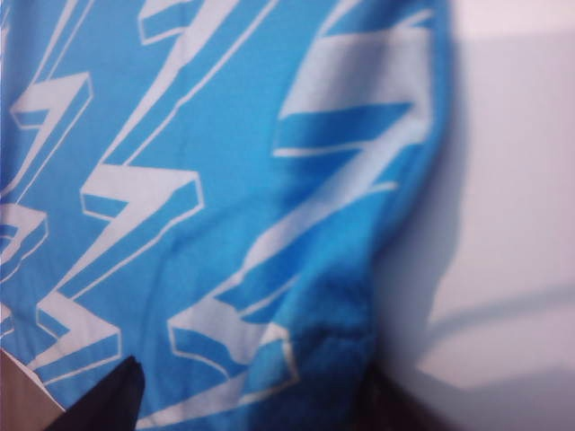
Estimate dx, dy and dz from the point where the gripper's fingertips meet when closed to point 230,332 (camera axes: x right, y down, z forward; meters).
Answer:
(-0.010, -0.001, 0.028)

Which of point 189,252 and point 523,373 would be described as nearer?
point 523,373

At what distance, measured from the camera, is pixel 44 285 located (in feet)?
0.665

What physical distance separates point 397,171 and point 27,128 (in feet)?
0.617

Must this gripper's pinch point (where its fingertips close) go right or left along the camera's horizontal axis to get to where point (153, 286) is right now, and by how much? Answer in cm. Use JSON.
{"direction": "left", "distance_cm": 4.2}

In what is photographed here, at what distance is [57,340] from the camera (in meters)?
0.200

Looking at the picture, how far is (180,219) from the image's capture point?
5.39 inches

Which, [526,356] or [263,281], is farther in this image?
[263,281]

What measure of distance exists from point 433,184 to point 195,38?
8.4 centimetres

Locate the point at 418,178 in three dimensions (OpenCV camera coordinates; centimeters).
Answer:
(2.8, -0.8, 9.0)

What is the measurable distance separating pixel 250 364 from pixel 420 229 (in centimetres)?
6.2

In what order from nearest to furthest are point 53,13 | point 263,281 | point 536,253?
point 536,253, point 263,281, point 53,13

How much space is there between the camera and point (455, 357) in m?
0.090

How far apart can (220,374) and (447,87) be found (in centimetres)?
10.4

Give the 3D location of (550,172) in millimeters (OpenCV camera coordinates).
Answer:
(48, -8, 77)

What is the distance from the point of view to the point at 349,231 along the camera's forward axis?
0.096 meters

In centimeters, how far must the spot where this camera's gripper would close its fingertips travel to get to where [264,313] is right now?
2.0

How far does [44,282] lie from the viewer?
0.202 metres

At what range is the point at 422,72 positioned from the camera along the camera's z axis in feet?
0.284

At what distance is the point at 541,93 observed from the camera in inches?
3.02

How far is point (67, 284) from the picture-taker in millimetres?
188

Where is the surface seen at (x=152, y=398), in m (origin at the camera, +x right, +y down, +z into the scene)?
(-0.052, 0.069, 0.153)

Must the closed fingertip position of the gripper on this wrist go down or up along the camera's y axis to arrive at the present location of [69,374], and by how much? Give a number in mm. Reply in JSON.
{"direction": "down", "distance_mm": 39}

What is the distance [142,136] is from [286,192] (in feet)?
0.223

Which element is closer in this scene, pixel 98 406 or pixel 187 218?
pixel 98 406

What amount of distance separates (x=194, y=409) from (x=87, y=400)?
0.207 ft

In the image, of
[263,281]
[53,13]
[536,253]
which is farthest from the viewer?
[53,13]
